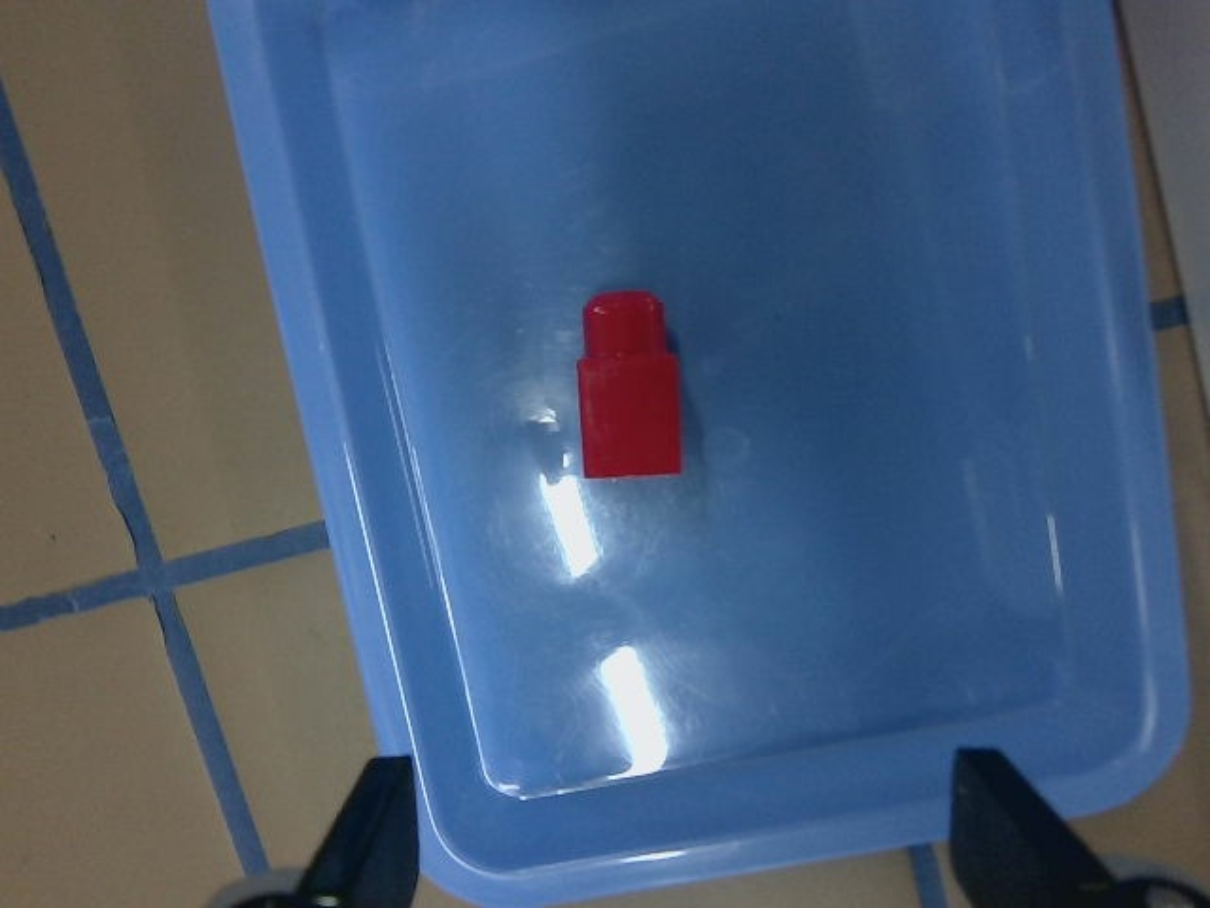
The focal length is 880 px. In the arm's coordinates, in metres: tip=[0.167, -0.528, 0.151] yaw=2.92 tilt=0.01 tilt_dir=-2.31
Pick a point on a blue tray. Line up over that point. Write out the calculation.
Blue tray: pixel (725, 666)
Spot straight below the gripper: (647, 575)
Gap right in the picture ~ 0.027 m
Gap up in the picture ~ -0.034 m
Picture right, in the arm's axes = (cos(yaw), sin(yaw)) = (cos(2.92), sin(2.92)) = (-0.976, 0.220)
Picture up, in the arm's axes = (-sin(yaw), cos(yaw)) = (-0.220, -0.976)
Move = gap right * picture right + gap up * picture up = 0.027 * (-0.976, 0.220) + (-0.034) * (-0.220, -0.976) = (-0.019, 0.039) m
Target = tip + move = (0.167, -0.528) + (-0.019, 0.039) = (0.148, -0.489) m
Distance to move = sqrt((-0.019)**2 + 0.039**2) = 0.043 m
Already lined up (within 0.02 m)? 0.043 >= 0.02, so no
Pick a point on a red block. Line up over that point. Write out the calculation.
Red block: pixel (628, 367)
Spot straight below the gripper: (647, 575)
Gap right in the picture ~ -0.005 m
Gap up in the picture ~ 0.073 m
Picture right, in the arm's axes = (cos(yaw), sin(yaw)) = (cos(2.92), sin(2.92)) = (-0.976, 0.220)
Picture up, in the arm's axes = (-sin(yaw), cos(yaw)) = (-0.220, -0.976)
Move = gap right * picture right + gap up * picture up = -0.005 * (-0.976, 0.220) + 0.073 * (-0.220, -0.976) = (-0.011, -0.072) m
Target = tip + move = (0.167, -0.528) + (-0.011, -0.072) = (0.156, -0.600) m
Distance to move = sqrt((-0.011)**2 + (-0.072)**2) = 0.073 m
Already lined up (within 0.02 m)? 0.073 >= 0.02, so no
